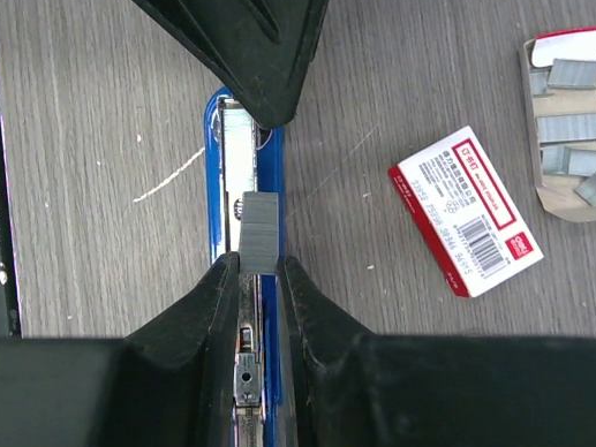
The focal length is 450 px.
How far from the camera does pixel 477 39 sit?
223 mm

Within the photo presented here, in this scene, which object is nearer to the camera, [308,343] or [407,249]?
[308,343]

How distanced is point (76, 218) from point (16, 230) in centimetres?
3.1

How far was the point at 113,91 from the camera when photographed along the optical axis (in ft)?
0.70

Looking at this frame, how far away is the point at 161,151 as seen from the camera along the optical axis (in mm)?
215

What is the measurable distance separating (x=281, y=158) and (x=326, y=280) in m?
0.06

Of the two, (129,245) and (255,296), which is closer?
(255,296)

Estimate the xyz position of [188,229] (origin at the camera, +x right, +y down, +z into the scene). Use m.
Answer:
(-0.053, 0.003, 0.216)

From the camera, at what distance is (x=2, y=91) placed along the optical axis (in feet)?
0.69

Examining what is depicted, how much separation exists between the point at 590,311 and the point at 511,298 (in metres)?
0.04

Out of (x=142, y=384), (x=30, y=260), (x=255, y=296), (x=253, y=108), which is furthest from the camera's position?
(x=30, y=260)

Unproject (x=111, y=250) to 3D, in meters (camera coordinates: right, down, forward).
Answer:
(-0.090, 0.013, 0.214)

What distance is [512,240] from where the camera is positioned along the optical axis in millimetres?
207

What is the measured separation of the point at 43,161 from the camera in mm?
212

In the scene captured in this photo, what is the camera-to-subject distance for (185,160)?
8.48 inches

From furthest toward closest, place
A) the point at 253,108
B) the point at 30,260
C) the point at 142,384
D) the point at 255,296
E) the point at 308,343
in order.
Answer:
the point at 30,260 > the point at 255,296 > the point at 253,108 > the point at 308,343 > the point at 142,384

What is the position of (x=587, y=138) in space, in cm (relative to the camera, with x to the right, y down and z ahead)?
(13.5, -4.0, 21.9)

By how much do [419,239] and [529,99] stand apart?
0.273ft

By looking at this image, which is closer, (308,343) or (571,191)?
(308,343)

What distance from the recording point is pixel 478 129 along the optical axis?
0.22 metres

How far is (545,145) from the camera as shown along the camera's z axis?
0.725ft

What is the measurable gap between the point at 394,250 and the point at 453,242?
2.8 centimetres

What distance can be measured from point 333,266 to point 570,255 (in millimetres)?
114
